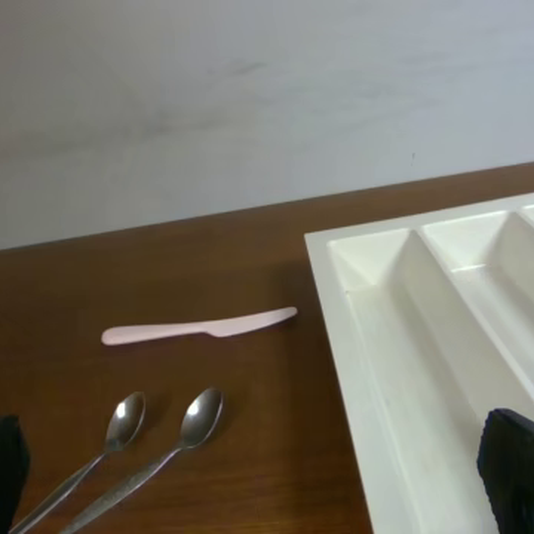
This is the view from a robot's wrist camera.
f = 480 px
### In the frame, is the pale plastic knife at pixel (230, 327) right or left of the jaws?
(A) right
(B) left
(B)

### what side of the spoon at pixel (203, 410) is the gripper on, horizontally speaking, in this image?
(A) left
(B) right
(B)

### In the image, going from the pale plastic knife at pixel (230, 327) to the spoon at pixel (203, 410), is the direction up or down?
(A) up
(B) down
(B)

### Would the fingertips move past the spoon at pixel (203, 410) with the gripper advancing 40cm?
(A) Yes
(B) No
(A)

